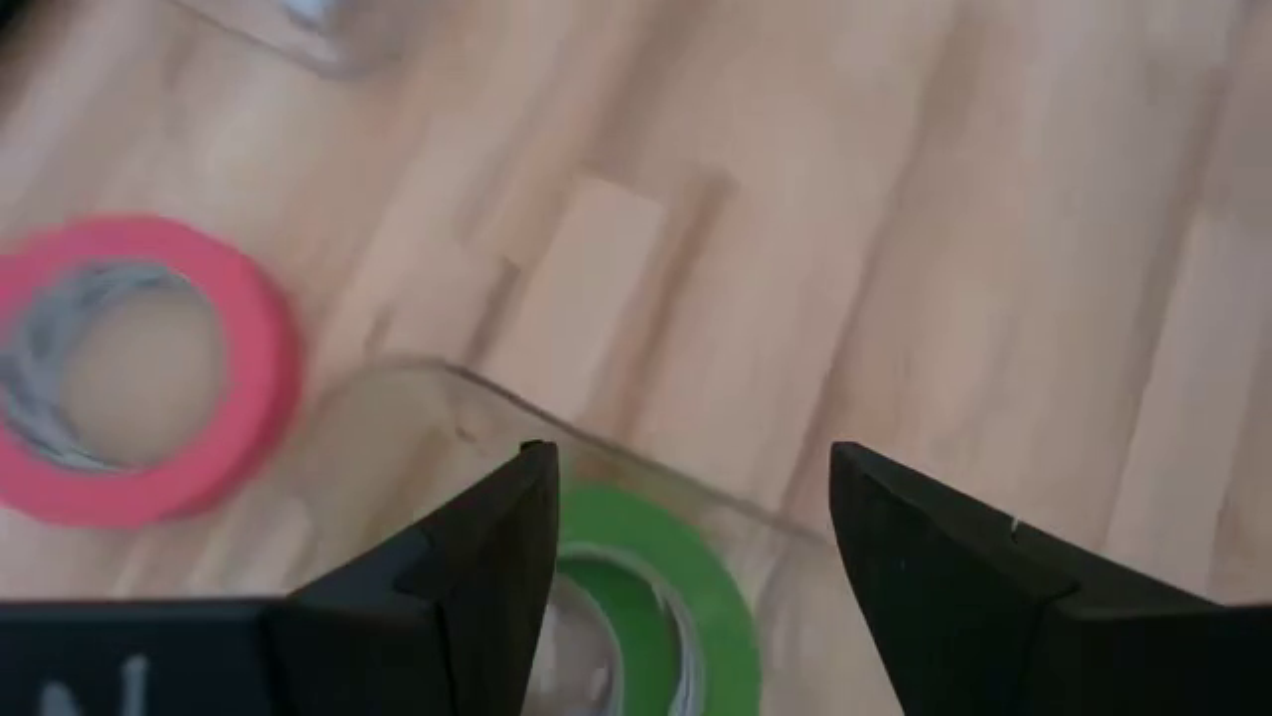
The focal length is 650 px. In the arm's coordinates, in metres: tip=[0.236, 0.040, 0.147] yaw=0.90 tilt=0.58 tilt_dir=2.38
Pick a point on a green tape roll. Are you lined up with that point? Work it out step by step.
Green tape roll: at (666, 595)
Where the gripper would land: (652, 495)
Offset right in the image: about 0.005 m
Offset up in the image: about -0.032 m
Image right, in the arm's axes = (cos(yaw), sin(yaw)) = (cos(0.90), sin(0.90)) = (0.622, 0.783)
Image up, in the arm's axes = (-sin(yaw), cos(yaw)) = (-0.783, 0.622)
Move = offset right * image right + offset up * image up = 0.005 * (0.622, 0.783) + (-0.032) * (-0.783, 0.622) = (0.028, -0.016) m
Target = tip + move = (0.236, 0.040) + (0.028, -0.016) = (0.264, 0.024) m
Distance to move = sqrt(0.028^2 + (-0.016)^2) = 0.032 m
Lined up (within 0.02 m)? 0.032 >= 0.02, so no
